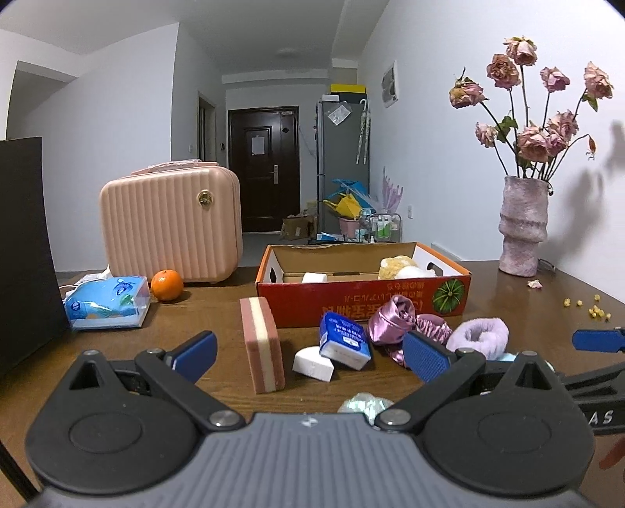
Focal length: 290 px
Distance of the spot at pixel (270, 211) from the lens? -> 4.85 m
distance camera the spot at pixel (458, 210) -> 1.29 m
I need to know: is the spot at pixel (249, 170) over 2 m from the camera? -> Yes
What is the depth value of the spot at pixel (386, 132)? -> 2.33 m
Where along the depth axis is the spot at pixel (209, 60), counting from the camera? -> 3.13 m
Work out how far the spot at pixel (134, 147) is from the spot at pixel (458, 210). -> 2.83 m
